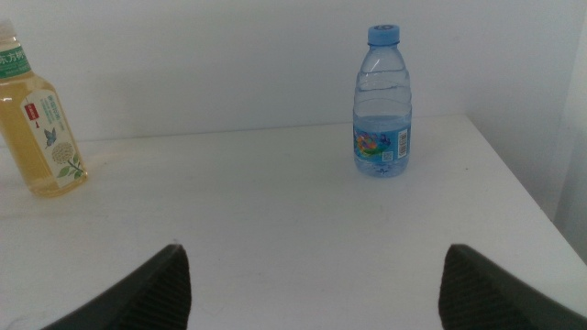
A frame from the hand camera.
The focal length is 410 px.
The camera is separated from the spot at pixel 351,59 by 59.0 centimeters.
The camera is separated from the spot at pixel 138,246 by 41.4 centimeters.
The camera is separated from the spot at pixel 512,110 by 61.5 centimeters.
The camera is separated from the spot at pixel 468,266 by 10.2 centimeters.
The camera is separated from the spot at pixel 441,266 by 35.1 centimeters.
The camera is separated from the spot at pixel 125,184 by 53.1 centimeters.
